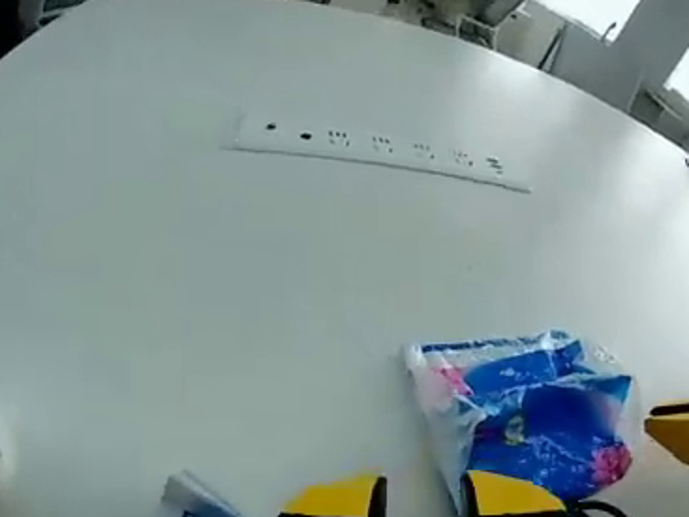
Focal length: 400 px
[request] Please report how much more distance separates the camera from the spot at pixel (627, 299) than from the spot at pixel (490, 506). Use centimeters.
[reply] 22.3cm.
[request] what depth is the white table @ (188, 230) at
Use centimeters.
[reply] 23.9cm, roughly.
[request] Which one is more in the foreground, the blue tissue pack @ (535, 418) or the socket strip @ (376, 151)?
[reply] the blue tissue pack
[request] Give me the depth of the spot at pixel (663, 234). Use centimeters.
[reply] Roughly 42.8cm.
